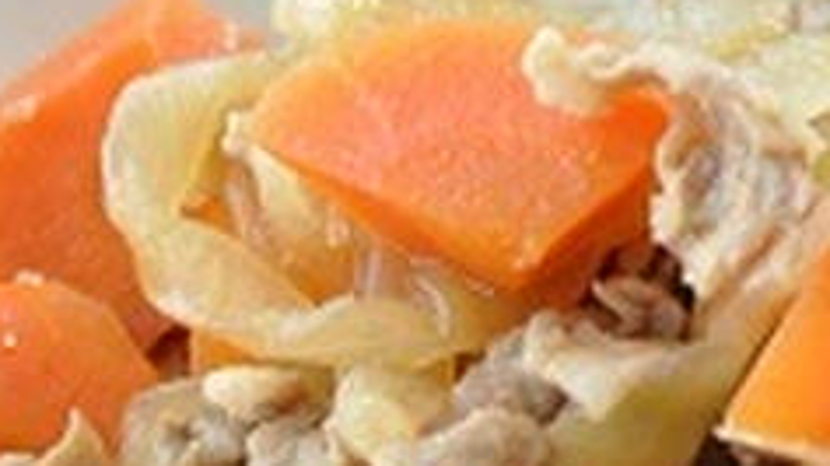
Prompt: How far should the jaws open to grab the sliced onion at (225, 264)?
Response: approximately 2.2 cm

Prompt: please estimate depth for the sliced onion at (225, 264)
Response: approximately 51.7 cm

